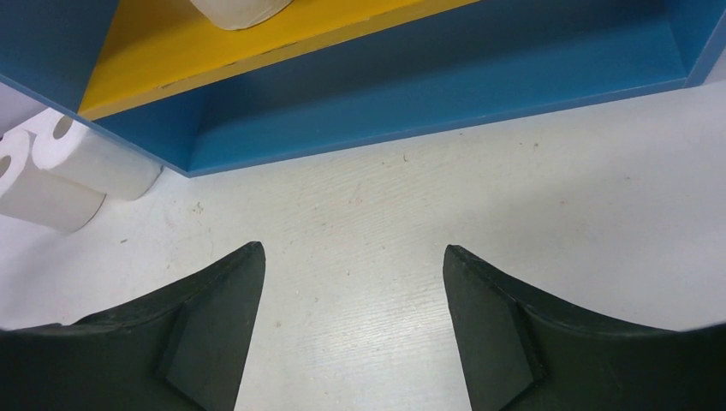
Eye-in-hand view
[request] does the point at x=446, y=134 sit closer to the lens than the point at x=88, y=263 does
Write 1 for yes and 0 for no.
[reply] 1
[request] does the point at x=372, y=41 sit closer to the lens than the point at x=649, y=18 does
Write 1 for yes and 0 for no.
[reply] 0
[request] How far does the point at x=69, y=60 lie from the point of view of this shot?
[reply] Close to 34.2 centimetres.
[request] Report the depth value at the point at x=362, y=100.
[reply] Somewhere near 38.3 centimetres.
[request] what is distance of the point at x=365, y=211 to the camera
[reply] I'd estimate 34.6 centimetres.
